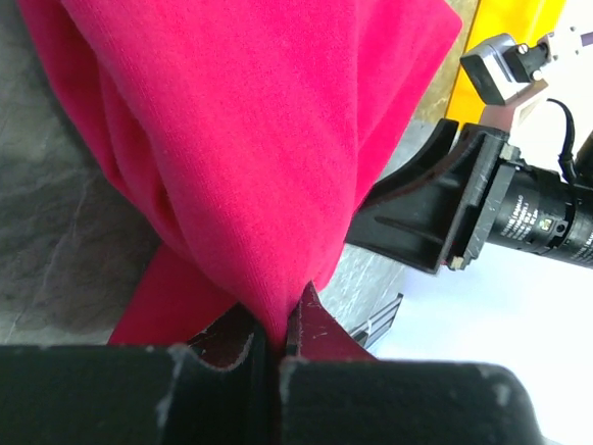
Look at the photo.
### Depth reading at the point at (104, 257)?
1. 0.079 meters
2. 0.159 meters
2

### The point at (438, 82) or the point at (542, 83), which one's closer?
1. the point at (542, 83)
2. the point at (438, 82)
1

### Which is nearer to us in this shot, the point at (10, 294) or the point at (140, 355)?
1. the point at (10, 294)
2. the point at (140, 355)
2

### How much larger is the depth of the point at (386, 148) than that of the point at (124, 197)?
1. 0.128 meters
2. 0.072 meters
2

